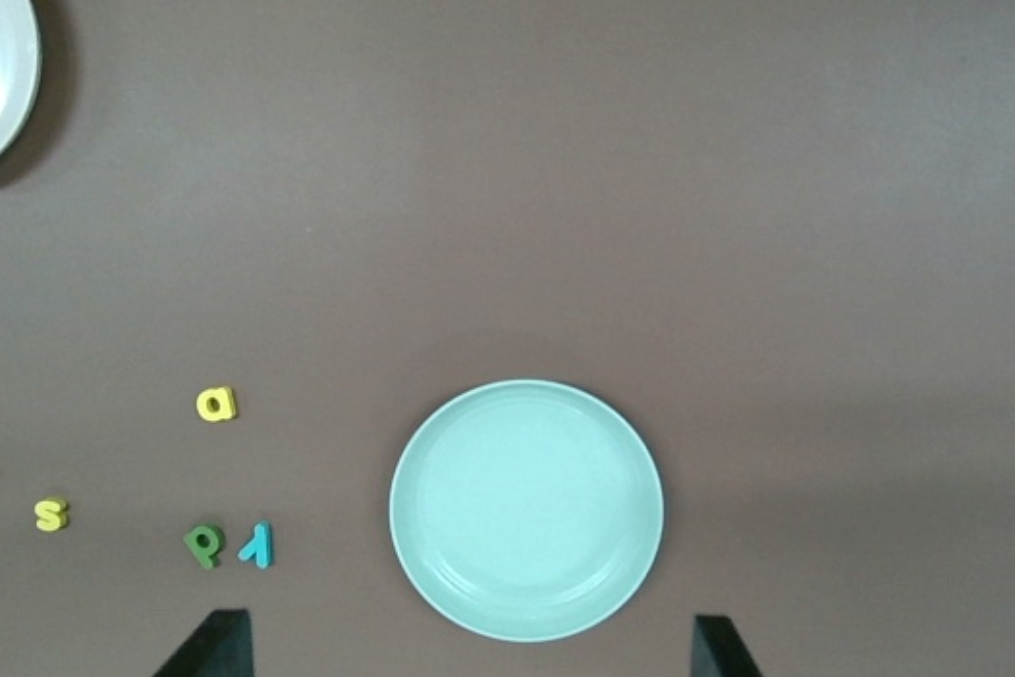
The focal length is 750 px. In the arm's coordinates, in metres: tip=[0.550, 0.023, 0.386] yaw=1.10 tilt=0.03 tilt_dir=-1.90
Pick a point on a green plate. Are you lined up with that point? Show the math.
Green plate: pixel (523, 508)
Where the gripper would land: (524, 381)
Gap right in the picture ≈ -0.002 m
Gap up in the picture ≈ -0.099 m
Picture right, in the arm's axes = (cos(yaw), sin(yaw)) = (cos(1.10), sin(1.10)) = (0.454, 0.891)
Picture up, in the arm's axes = (-sin(yaw), cos(yaw)) = (-0.891, 0.454)
Move = gap right × picture right + gap up × picture up = -0.002 × (0.454, 0.891) + (-0.099) × (-0.891, 0.454) = (0.087, -0.047) m
New position = tip + move = (0.550, 0.023) + (0.087, -0.047) = (0.637, -0.024) m
Length of the move = √(0.087² + (-0.047)²) = 0.099 m
Lined up (within 0.02 m)? 0.099 ≥ 0.02, so no
